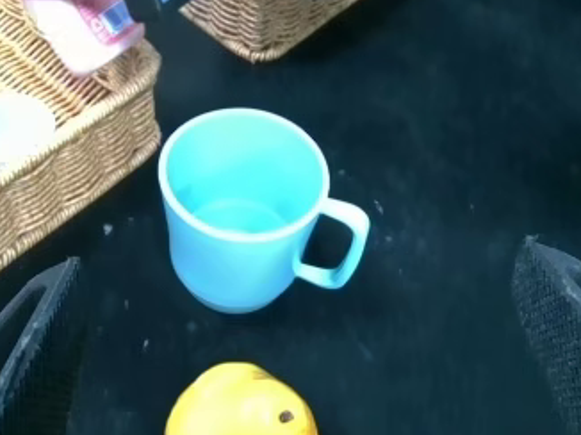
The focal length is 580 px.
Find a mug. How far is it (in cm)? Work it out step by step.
Position in the image: (243, 168)
Endpoints: (236, 109), (282, 288)
Apparent size = √((282 − 236)² + (288 − 109)²) = 185 px
Actual size ≈ 9.5 cm
Depth = focal length × actual size ÷ apparent size = 580 × 9.5 ÷ 185 = 29.8 cm
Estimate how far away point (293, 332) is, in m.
0.338
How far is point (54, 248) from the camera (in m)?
0.349
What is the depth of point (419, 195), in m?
0.396
